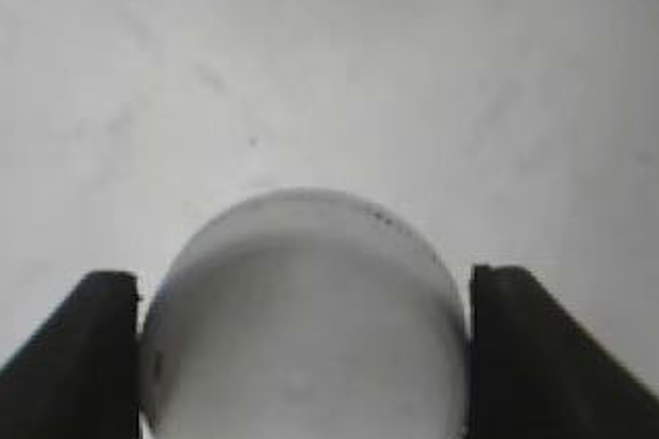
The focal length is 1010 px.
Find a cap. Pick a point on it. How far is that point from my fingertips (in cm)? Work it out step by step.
Where the fingertips would meet: at (307, 343), depth: about 12.1 cm
Cap: at (303, 365), depth: about 10.9 cm
Ahead = object depth - fingertip depth = 10.9 - 12.1 = -1.2 cm
Right of the fingertips: about 0.0 cm
Down from the fingertips: about 0.0 cm
Distance = sqrt(ahead^2 + right^2 + down^2) = sqrt((-1.2)^2 + 0.0^2 + 0.0^2) = 1.2 cm
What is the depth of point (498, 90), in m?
0.232
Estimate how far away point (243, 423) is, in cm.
11.1
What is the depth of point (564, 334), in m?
0.099
